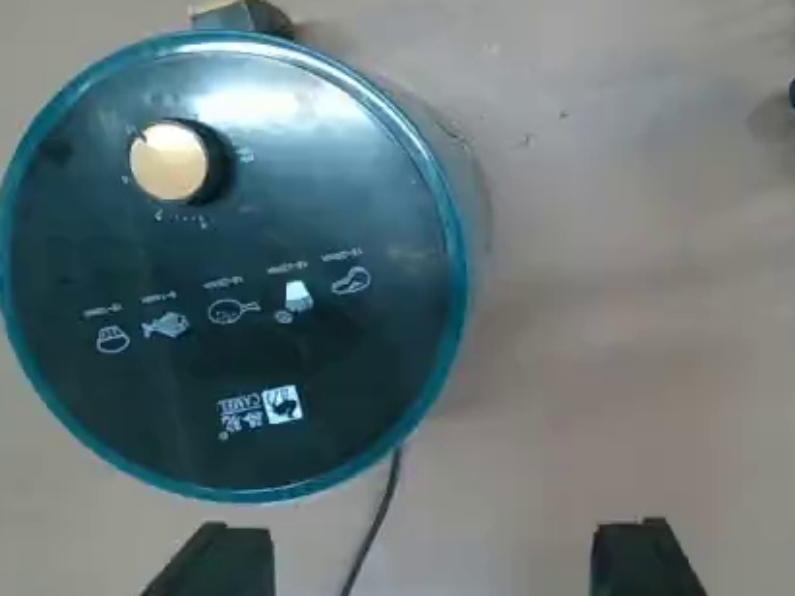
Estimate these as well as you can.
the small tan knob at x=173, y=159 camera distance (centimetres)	29.7
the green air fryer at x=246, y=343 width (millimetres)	211
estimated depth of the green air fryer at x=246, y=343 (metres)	0.330
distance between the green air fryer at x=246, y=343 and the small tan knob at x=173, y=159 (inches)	3.3
